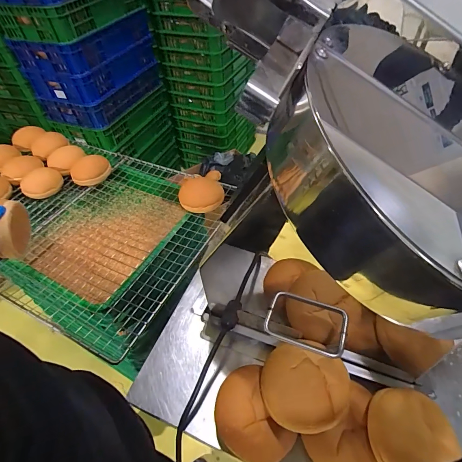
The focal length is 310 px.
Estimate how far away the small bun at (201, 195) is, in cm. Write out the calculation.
Edges: (177, 195), (224, 195)
True size ≈ 12.7 cm
Size in pixels = 224 − 177 = 47 px
Depth = focal length × true size / size in pixels = 310 × 12.7 / 47 = 83.8 cm
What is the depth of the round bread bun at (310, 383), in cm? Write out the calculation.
Edges: (301, 348), (301, 434)
True size ≈ 10.7 cm
Size in pixels = 434 − 348 = 86 px
Depth = focal length × true size / size in pixels = 310 × 10.7 / 86 = 38.6 cm
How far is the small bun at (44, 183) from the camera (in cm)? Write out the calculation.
Edges: (19, 183), (63, 183)
True size ≈ 13.2 cm
Size in pixels = 63 − 19 = 44 px
Depth = focal length × true size / size in pixels = 310 × 13.2 / 44 = 93.0 cm
